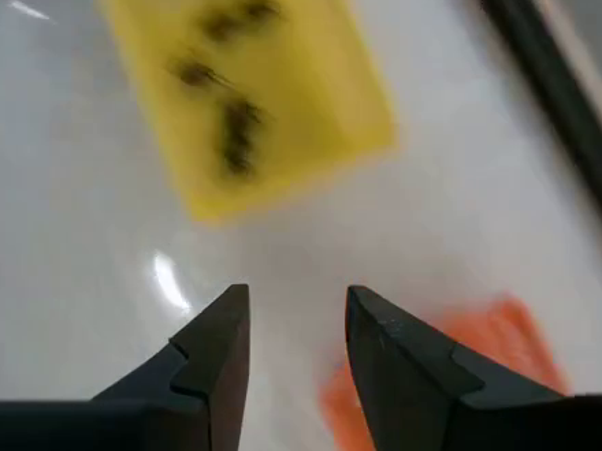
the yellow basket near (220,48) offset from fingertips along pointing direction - 0.20 meters
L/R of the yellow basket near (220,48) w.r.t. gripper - Left
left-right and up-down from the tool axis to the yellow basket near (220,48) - Left by 0.04 meters, then up by 0.07 meters
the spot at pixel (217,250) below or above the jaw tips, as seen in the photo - Above
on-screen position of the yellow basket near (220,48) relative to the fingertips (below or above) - Above
